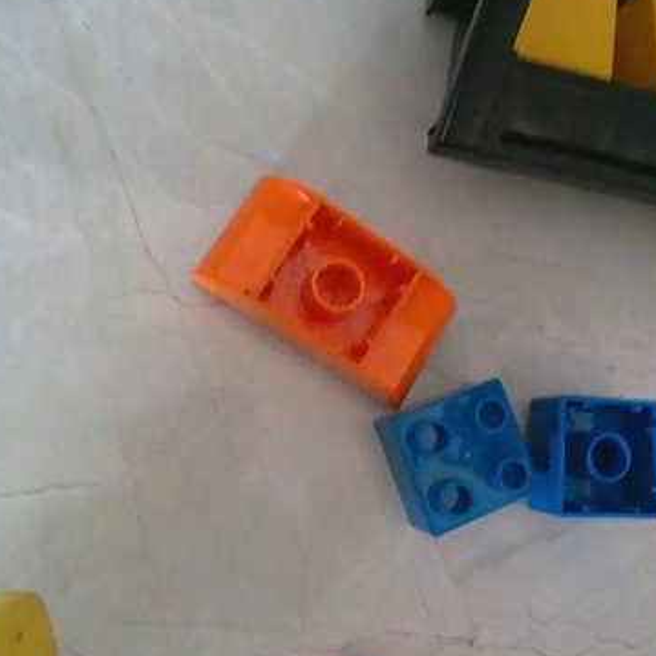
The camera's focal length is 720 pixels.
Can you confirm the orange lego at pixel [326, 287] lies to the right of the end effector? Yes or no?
no

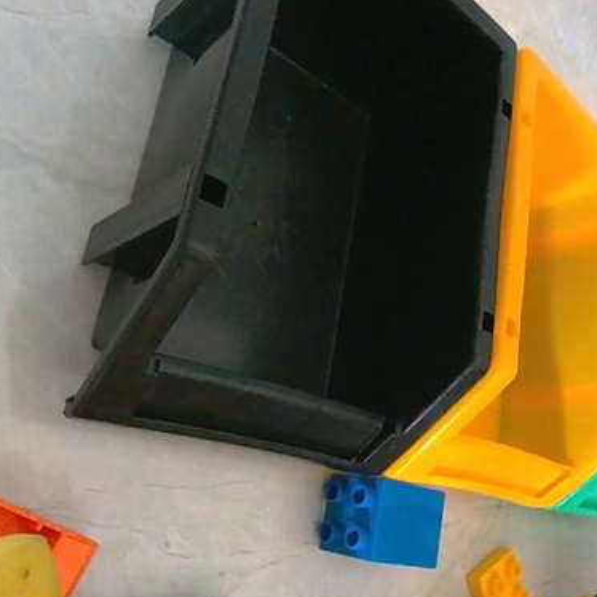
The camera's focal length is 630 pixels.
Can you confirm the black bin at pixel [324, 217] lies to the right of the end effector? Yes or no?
no

